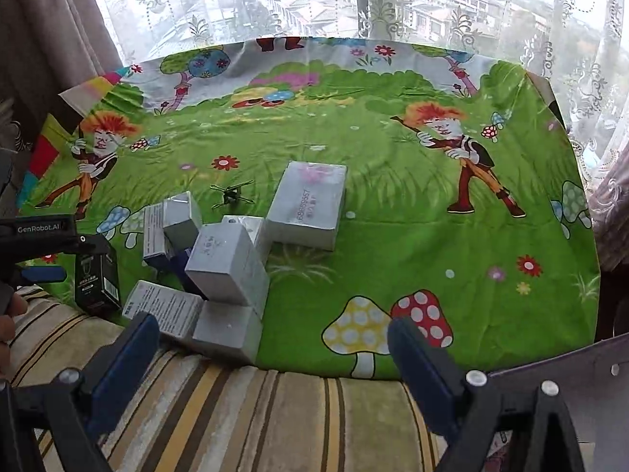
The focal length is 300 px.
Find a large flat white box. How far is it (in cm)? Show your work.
Position in the image: (311, 202)
Opposite edges: (272, 200), (339, 208)
Span in pixels = sqrt((339 - 272)^2 + (208 - 200)^2) = 67 px
Physical span ≈ 6.6 cm
Depth = focal length * physical span / span in pixels = 300 * 6.6 / 67 = 29.6 cm
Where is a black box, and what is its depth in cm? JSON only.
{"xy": [95, 276], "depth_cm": 25.7}
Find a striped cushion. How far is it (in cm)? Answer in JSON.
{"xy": [249, 436], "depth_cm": 14.1}
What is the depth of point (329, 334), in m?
0.234
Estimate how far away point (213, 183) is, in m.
0.372
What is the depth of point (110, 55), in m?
0.540
